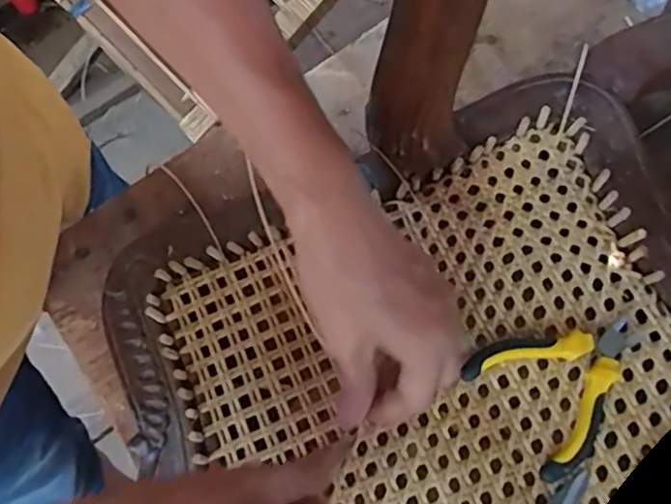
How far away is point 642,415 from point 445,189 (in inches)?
7.14

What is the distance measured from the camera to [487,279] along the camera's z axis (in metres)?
0.403

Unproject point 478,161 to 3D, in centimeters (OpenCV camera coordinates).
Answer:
(9.7, -6.1, 42.6)

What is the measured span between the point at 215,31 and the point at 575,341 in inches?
10.15

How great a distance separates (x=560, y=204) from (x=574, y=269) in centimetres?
4.5

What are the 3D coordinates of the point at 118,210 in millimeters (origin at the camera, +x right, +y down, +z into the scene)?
(-166, -31, 481)

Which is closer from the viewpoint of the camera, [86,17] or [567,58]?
[567,58]

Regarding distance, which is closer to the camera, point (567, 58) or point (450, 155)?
point (450, 155)

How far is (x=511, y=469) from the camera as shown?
363 mm

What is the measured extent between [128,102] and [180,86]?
25.3 cm

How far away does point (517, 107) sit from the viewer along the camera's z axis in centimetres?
43.1

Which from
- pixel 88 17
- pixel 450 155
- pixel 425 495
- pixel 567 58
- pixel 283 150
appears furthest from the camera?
pixel 88 17

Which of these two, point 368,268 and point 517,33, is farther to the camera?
point 517,33

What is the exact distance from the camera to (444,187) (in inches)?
16.73

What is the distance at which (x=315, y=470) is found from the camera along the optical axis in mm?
332

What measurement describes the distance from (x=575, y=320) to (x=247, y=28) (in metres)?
0.257

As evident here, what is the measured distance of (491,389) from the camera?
38.1 centimetres

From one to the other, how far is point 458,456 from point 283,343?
0.419ft

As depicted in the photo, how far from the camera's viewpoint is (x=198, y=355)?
41.2 centimetres

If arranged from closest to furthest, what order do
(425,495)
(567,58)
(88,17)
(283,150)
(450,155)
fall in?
(283,150)
(425,495)
(450,155)
(567,58)
(88,17)

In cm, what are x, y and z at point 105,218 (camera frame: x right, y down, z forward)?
(-17.6, -2.5, 48.0)

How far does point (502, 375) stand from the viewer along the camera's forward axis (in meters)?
0.383

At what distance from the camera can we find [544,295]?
395 mm
